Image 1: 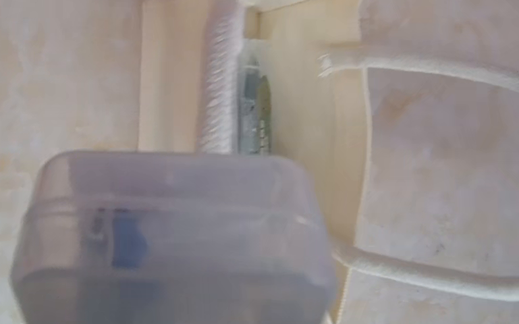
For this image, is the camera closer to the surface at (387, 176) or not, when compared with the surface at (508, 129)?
yes
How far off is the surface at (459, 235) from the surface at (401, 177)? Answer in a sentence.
The distance from the surface at (401, 177) to the surface at (459, 235) is 10.5cm.
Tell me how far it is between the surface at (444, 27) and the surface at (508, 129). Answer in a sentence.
The distance of the surface at (444, 27) from the surface at (508, 129) is about 14.7cm.
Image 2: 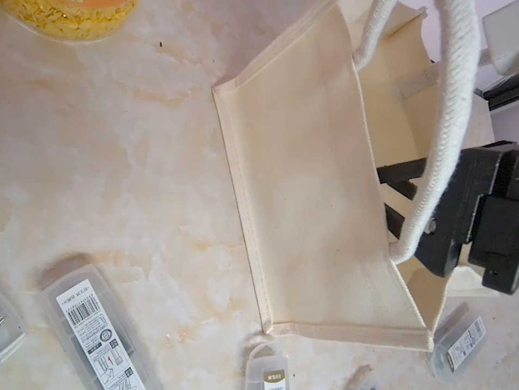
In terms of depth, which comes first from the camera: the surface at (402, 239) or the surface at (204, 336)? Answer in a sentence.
Looking at the surface at (402, 239) and the surface at (204, 336), the camera sits closer to the surface at (402, 239).
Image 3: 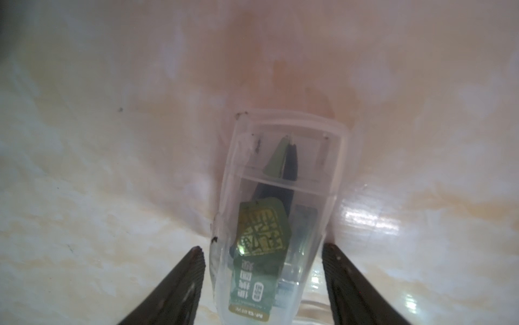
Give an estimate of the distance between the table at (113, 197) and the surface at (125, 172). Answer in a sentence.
The actual distance between the table at (113, 197) and the surface at (125, 172) is close to 2.0cm.
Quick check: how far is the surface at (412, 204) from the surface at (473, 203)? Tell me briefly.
Straight-line distance, the surface at (412, 204) to the surface at (473, 203): 2.2cm.
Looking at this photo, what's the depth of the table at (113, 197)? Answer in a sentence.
The camera sees the table at (113, 197) at a depth of 10.3cm.
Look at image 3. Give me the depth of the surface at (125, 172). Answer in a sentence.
Seen from the camera, the surface at (125, 172) lies at a depth of 9.5cm.
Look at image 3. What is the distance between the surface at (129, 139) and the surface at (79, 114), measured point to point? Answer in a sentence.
Taking depth into account, the surface at (129, 139) and the surface at (79, 114) are 2.6cm apart.
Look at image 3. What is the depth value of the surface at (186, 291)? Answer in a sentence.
The camera sees the surface at (186, 291) at a depth of 7.9cm.
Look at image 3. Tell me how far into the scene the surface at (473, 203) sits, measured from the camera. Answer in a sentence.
From where the picture was taken, the surface at (473, 203) is about 7.3cm away.
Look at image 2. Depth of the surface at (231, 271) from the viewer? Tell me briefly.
The surface at (231, 271) appears at a camera distance of 33.7cm.
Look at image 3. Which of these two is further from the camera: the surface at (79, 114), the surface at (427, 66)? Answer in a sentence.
Measured from the camera, the farther of the surface at (79, 114) and the surface at (427, 66) is the surface at (79, 114).
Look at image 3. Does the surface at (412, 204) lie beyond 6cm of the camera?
yes
